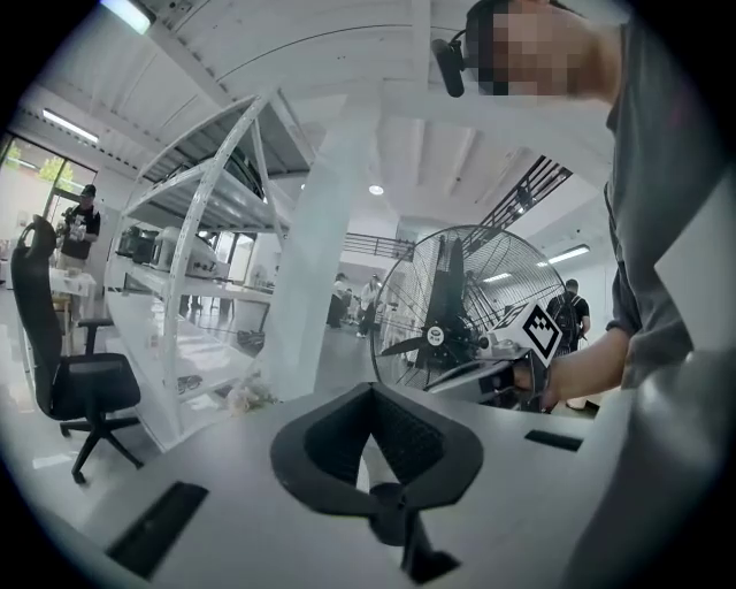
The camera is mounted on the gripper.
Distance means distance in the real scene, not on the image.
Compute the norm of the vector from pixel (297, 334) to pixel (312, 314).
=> From pixel (297, 334) to pixel (312, 314) it is 10.8 centimeters.
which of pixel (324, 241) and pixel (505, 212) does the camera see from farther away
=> From the camera's viewpoint, the farther of pixel (324, 241) and pixel (505, 212) is pixel (505, 212).
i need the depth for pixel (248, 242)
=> The z-distance from the camera to pixel (248, 242) is 361.7 centimeters.
